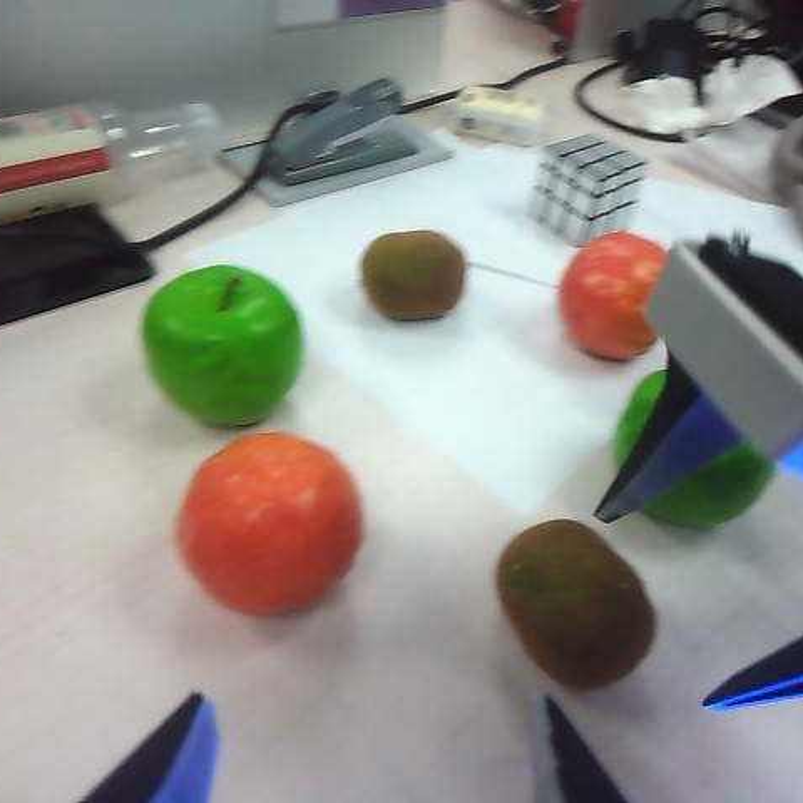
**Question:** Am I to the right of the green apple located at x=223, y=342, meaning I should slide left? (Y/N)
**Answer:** Y

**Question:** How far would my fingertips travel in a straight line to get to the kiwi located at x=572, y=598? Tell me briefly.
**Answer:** Roughly 221 millimeters.

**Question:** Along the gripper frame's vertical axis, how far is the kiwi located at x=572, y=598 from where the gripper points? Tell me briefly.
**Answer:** You'd move 136 millimeters down.

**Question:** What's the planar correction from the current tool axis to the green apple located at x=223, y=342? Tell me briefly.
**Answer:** You'd move 99 millimeters left and 71 millimeters down.

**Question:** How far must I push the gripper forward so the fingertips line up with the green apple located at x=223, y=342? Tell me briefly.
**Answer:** About 266 millimeters, forward only.

